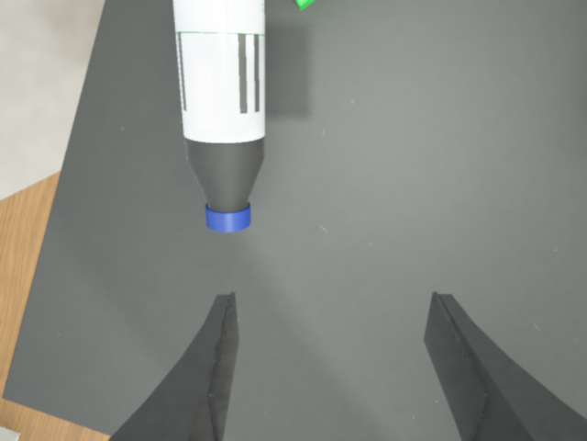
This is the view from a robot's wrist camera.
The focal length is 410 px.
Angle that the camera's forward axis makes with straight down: 23°
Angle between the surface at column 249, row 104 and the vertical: 42°
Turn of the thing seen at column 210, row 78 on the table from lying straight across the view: 89°
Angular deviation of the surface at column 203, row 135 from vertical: 71°
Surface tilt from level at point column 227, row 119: 14°
